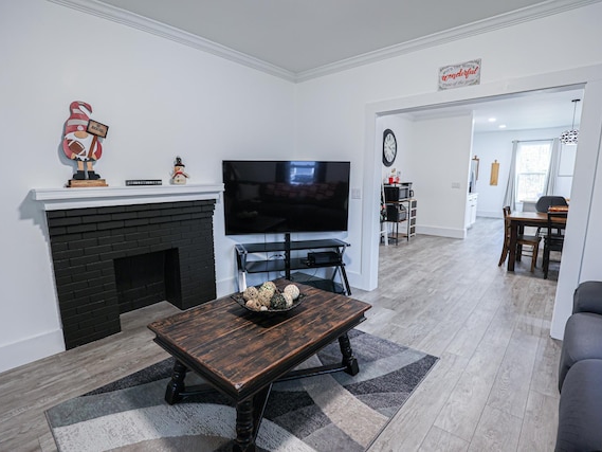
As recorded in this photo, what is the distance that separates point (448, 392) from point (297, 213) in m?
2.20

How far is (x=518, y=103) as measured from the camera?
556 centimetres

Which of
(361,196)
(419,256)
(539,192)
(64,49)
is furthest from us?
(539,192)

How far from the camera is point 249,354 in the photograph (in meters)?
1.55

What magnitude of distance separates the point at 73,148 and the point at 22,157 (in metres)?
0.31

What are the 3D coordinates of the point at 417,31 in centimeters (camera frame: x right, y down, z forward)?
(105, -176, 286)

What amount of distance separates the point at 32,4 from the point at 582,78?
3969 mm

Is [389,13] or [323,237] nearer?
[389,13]

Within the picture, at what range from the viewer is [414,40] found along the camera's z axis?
304 cm

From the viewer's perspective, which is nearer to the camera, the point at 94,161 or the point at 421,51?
the point at 94,161

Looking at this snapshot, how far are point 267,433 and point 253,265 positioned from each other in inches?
77.0

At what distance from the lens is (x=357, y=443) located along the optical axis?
164cm

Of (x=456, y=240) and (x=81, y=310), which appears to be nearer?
(x=81, y=310)

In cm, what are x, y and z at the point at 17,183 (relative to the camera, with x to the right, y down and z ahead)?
(-202, -30, 214)

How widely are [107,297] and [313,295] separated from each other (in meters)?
1.76

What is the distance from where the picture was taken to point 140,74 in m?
2.69

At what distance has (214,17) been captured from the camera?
257 centimetres

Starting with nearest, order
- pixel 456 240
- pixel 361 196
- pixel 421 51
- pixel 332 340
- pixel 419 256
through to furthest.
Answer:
pixel 332 340
pixel 421 51
pixel 361 196
pixel 419 256
pixel 456 240

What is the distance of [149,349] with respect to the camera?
8.08 feet

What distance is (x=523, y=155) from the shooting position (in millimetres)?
8932

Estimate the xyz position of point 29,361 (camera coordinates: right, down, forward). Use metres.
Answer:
(-2.05, 1.02, 2.27)

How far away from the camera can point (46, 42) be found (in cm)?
217

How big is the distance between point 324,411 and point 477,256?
451cm
